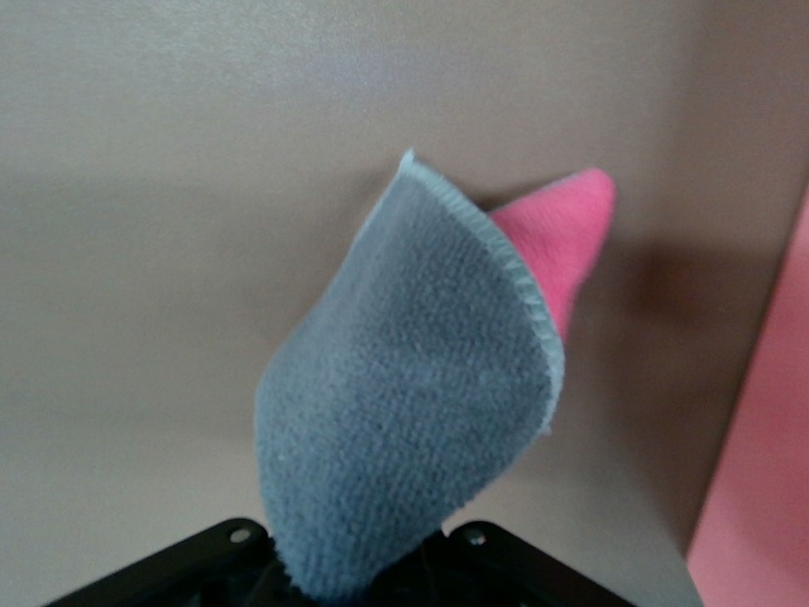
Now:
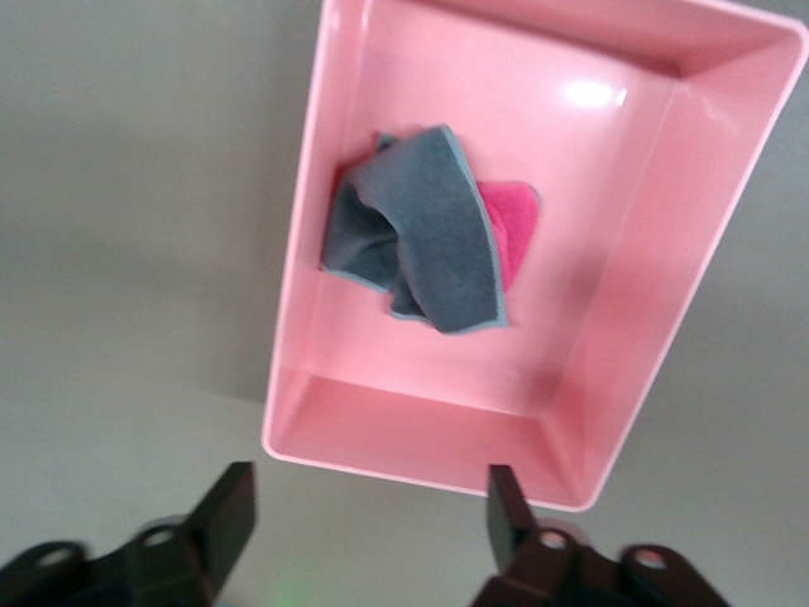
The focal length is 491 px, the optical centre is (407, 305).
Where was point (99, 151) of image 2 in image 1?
[345, 261]
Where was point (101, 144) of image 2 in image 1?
[350, 249]
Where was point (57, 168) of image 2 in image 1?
[273, 300]
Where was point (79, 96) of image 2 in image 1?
[313, 172]
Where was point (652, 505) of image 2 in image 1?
out of view
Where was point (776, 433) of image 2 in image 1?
out of view
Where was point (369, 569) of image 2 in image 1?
out of view
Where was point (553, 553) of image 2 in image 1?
on the gripper
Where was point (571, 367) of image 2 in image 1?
out of view
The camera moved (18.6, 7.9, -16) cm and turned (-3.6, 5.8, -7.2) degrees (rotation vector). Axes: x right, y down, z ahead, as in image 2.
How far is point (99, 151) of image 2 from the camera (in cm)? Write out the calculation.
Match in image 1: (345, 261)
Lens distortion: small
With the camera's turn undone = (345, 261) rotated by (3.6, -5.8, 7.2) degrees = (301, 218)
Disparity in x = 301 - 99 = 202 px
Pixels from centre = 301 - 407 = -106 px
Depth = (focal length · move right - pixels from centre · move ahead) / disparity = (491 · 18.6 - (-106) · (-16)) / 202 = (9132.6 - 1696) / 202 = 7436.6 / 202 = 36.8 cm
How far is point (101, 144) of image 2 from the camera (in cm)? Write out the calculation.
Match in image 1: (350, 249)
Lens distortion: small
With the camera's turn undone = (350, 249) rotated by (3.6, -5.8, 7.2) degrees = (308, 206)
Disparity in x = 308 - 101 = 207 px
Pixels from centre = 308 - 407 = -99 px
Depth = (focal length · move right - pixels from centre · move ahead) / disparity = (491 · 18.6 - (-99) · (-16)) / 207 = (9132.6 - 1584) / 207 = 7548.6 / 207 = 36.5 cm
